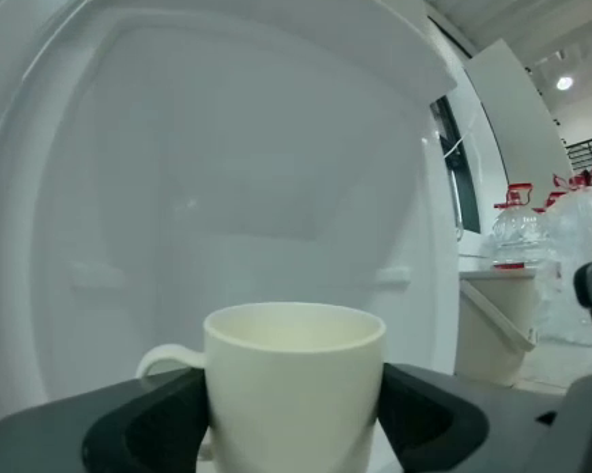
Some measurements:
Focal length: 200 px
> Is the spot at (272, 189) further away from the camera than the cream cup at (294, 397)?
yes
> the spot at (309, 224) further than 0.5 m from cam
no
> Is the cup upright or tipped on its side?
The cup is upright.
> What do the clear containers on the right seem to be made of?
They seem to be made of transparent plastic.
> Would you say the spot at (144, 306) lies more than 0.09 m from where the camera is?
yes
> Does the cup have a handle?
Yes, it does.
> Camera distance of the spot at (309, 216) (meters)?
Around 0.237 m.
